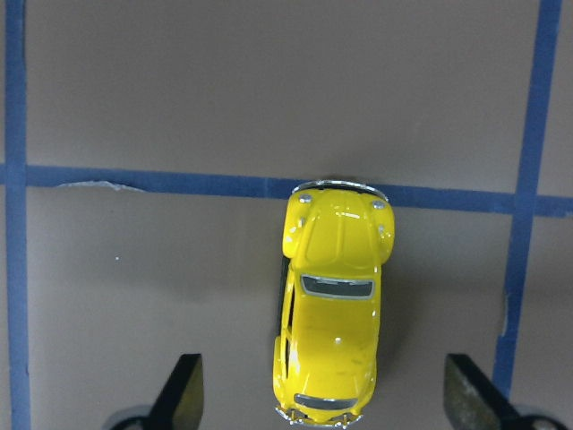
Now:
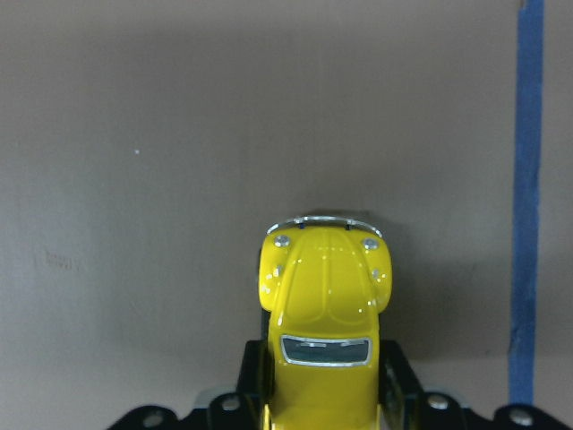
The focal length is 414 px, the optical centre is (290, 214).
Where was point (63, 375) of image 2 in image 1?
out of view
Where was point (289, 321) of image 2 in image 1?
moved
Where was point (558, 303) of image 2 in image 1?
out of view
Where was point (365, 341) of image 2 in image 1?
moved
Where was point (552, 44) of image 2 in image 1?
[519, 358]
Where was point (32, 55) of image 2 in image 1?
[119, 336]
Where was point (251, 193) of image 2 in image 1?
out of view
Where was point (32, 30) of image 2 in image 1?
[120, 319]
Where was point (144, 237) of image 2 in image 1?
out of view
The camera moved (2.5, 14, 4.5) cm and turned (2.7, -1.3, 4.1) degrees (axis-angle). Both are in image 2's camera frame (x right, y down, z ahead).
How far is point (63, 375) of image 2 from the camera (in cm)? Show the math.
Match in image 1: out of view, so can't triangulate
Depth by eye: about 17.2 cm
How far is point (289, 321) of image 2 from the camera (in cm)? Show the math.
Match in image 1: it moved, so can't triangulate
Depth by eye: about 13.3 cm
